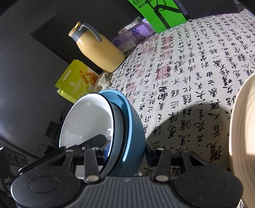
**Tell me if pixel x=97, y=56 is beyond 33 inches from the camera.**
no

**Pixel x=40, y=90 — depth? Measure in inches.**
Its depth is about 76.3 inches.

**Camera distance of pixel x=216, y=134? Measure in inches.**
5.7 inches from the camera.

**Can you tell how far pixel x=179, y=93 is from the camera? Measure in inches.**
9.4 inches, roughly.

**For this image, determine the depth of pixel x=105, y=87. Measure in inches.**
It's 20.4 inches away.

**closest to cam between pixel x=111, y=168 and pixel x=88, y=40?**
pixel x=111, y=168

